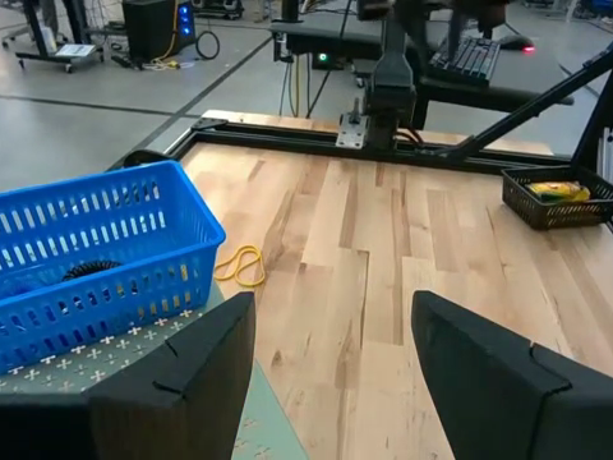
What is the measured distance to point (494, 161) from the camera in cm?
78.2

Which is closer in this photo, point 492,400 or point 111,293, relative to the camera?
point 492,400

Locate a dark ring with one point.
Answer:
[90,271]

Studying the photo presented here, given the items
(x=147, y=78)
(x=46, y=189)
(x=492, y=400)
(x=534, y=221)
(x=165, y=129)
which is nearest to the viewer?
(x=492, y=400)

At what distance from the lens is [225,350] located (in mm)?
75

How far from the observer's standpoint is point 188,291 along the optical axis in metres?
0.248

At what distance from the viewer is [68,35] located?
177.46 inches

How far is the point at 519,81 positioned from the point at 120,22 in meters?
4.899

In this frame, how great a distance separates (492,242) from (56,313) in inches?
21.93

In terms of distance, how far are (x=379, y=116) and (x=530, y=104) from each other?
0.252 metres

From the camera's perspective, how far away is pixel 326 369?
1.348ft

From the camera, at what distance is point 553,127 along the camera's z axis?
281.1cm

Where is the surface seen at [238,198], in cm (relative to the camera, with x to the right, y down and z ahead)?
(-11.0, -5.0, 66.6)

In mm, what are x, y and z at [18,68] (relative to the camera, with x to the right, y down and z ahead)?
(-2861, -1604, 4027)

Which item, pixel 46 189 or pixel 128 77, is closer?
pixel 46 189

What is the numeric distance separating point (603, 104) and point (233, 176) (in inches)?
24.70

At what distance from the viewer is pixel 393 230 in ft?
2.012

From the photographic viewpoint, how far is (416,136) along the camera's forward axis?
2.783 feet
